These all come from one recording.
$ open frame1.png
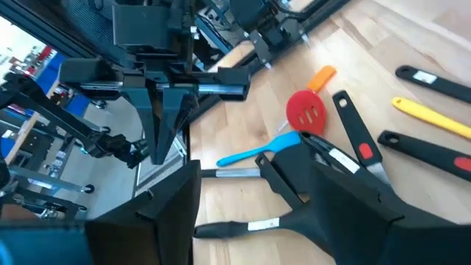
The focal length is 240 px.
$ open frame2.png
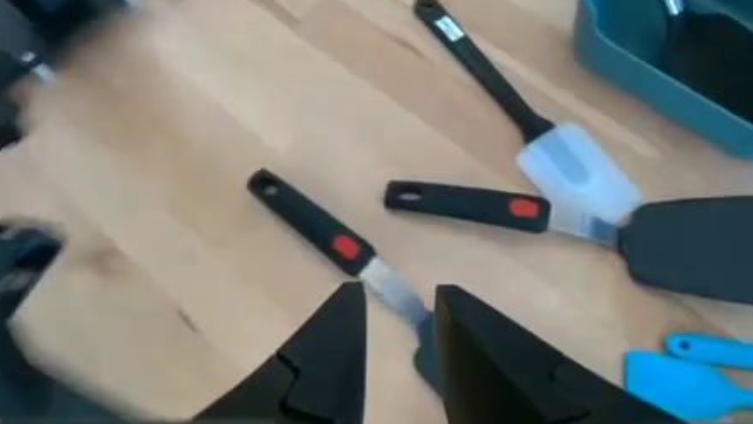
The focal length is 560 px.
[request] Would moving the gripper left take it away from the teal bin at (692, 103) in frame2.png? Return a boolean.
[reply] True
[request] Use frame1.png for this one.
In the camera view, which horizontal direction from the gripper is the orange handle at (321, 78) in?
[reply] right
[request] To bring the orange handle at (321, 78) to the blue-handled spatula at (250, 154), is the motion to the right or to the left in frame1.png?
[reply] left
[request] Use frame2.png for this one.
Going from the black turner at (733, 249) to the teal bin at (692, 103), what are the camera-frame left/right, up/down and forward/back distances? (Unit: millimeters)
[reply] left 9; up 101; forward 29
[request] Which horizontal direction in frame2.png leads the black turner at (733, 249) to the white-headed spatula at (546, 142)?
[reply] left
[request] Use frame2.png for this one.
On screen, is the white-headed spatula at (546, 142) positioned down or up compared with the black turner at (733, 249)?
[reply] up
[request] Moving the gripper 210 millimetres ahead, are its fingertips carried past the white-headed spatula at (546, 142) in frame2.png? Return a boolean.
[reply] False
